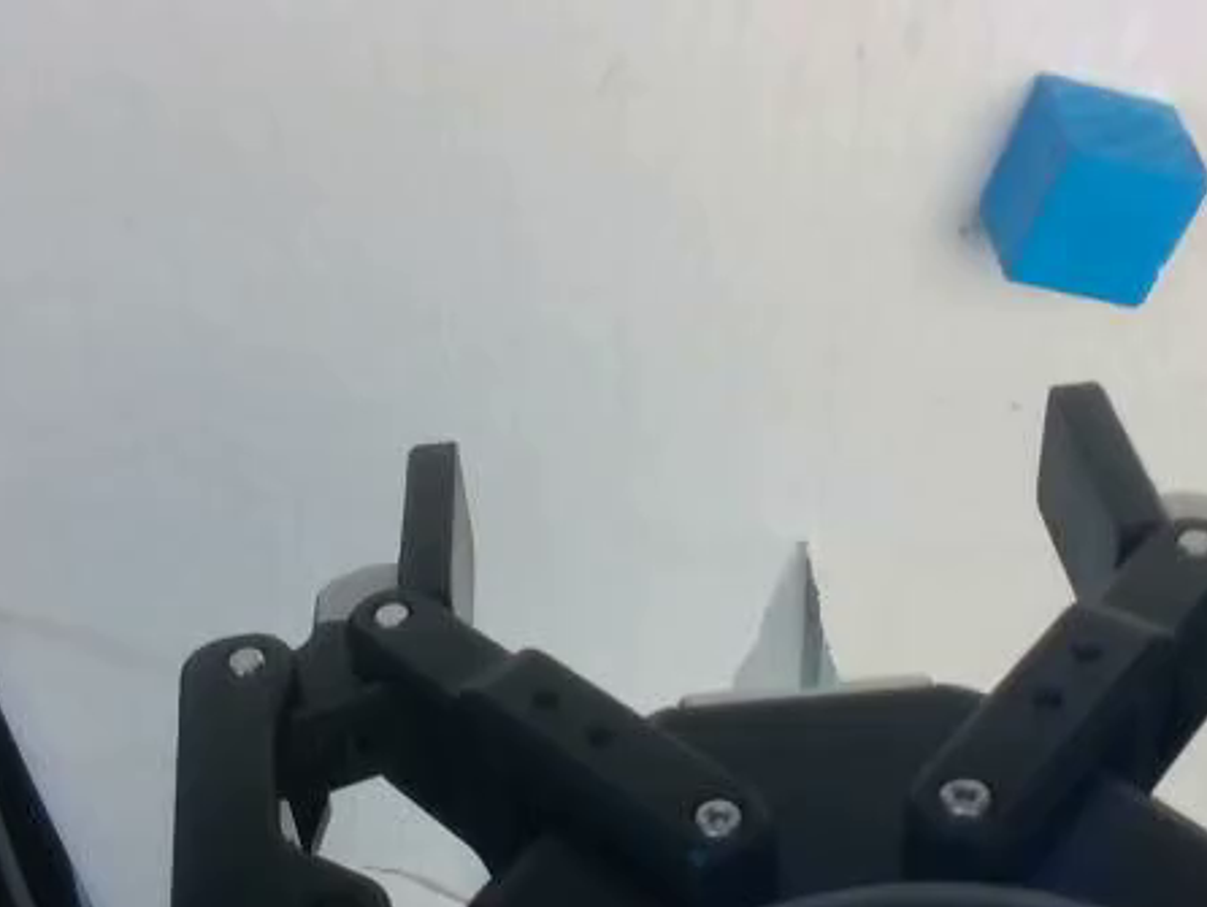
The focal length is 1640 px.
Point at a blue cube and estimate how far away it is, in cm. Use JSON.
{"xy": [1094, 185], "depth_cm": 51.5}
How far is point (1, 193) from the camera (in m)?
0.583
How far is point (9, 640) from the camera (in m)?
0.743
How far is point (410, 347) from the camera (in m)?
0.626
